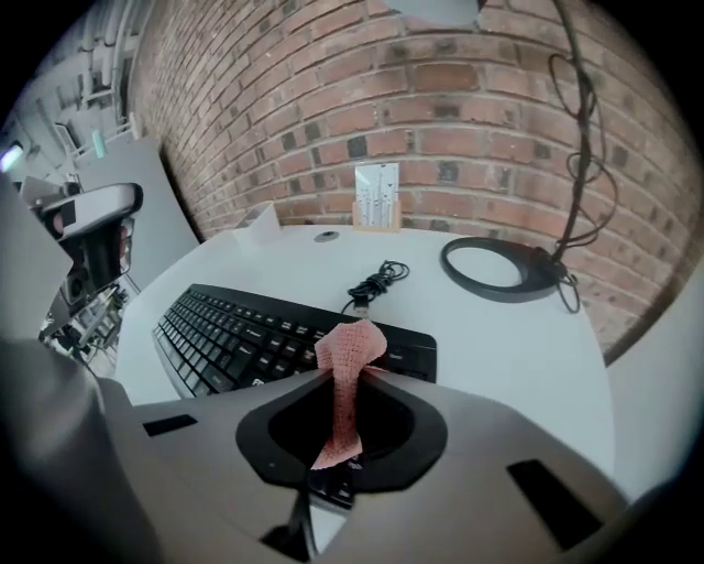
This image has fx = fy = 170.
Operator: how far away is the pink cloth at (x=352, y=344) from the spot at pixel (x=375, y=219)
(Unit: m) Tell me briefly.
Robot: Best guess: 0.307 m.
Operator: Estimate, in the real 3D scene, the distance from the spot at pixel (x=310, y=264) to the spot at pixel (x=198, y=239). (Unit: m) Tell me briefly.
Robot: I'd say 1.404 m.
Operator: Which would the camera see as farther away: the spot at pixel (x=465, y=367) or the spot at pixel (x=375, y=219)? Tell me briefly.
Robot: The farther one is the spot at pixel (x=375, y=219).
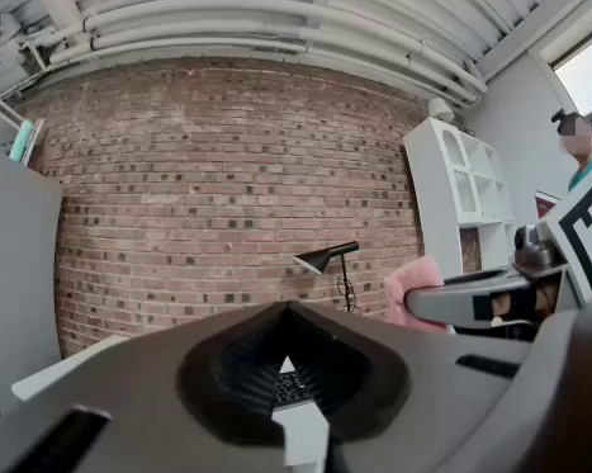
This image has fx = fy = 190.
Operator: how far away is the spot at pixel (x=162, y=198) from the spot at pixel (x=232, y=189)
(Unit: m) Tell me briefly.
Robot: Best guess: 0.364 m.
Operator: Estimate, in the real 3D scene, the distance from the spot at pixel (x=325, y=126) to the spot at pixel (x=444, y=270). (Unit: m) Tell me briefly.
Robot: I'd say 1.138 m.
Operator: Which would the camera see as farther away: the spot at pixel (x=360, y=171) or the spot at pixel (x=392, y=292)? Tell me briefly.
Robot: The farther one is the spot at pixel (x=360, y=171).
